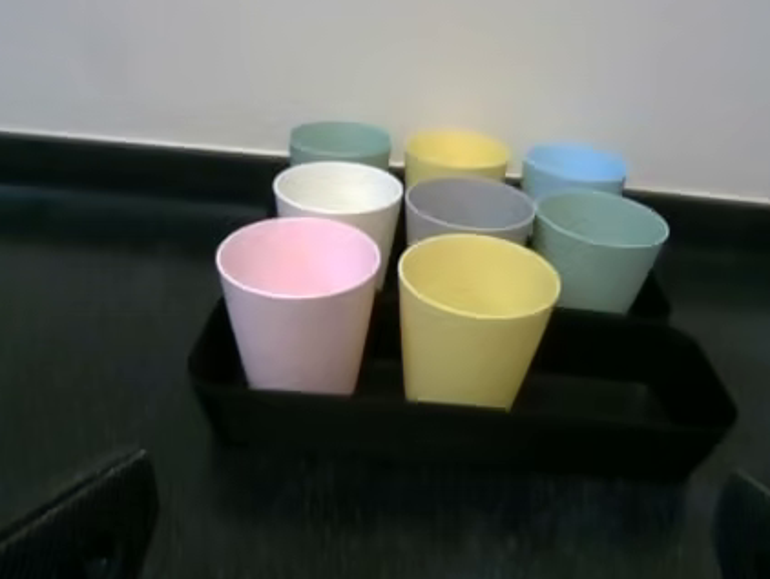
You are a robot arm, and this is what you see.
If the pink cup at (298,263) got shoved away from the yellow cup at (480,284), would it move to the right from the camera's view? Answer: no
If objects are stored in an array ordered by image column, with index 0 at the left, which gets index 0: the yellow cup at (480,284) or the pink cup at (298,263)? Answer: the pink cup
